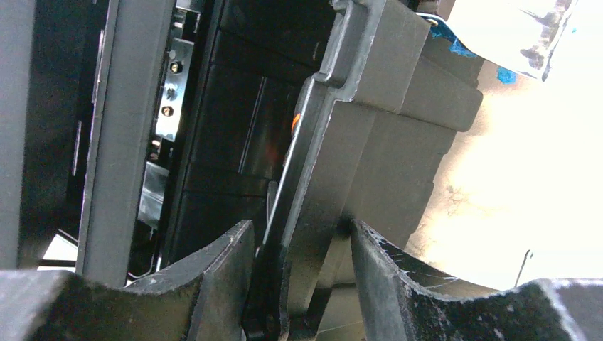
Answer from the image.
[INFO] point <124, 108> camera distance: 17 centimetres.
[INFO] depth to point <211, 266>: 9 centimetres.
[INFO] estimated 3D distance, point <384, 149> to point <347, 91>: 5 centimetres.
[INFO] point <489, 64> distance from point <87, 219>: 27 centimetres.
